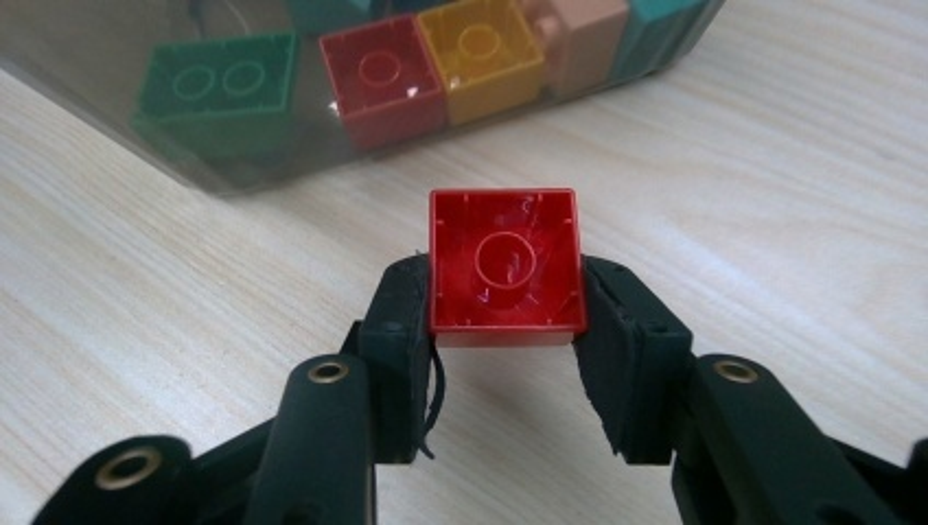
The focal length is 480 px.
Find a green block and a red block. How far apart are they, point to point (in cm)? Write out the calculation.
Green block: at (217, 90), depth ≈ 11.5 cm
Red block: at (506, 300), depth ≈ 9.6 cm
Offset across the image ≈ 8.5 cm
Depth offset = 11.5 - 9.6 = 1.9 cm
Total distance = √(offset across the image² + depth offset²) = √(8.5² + 1.9²) = 8.7 cm
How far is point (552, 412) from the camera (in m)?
0.135
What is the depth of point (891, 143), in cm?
16.2
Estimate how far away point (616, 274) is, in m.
0.092
